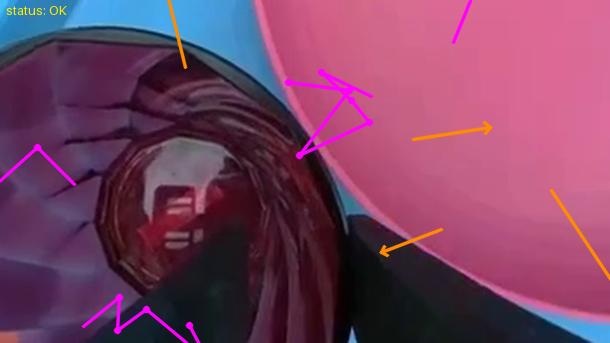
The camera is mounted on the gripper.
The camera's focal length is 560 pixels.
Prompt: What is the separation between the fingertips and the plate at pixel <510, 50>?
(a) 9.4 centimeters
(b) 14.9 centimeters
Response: b

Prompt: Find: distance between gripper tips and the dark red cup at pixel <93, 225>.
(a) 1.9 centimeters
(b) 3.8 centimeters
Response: b

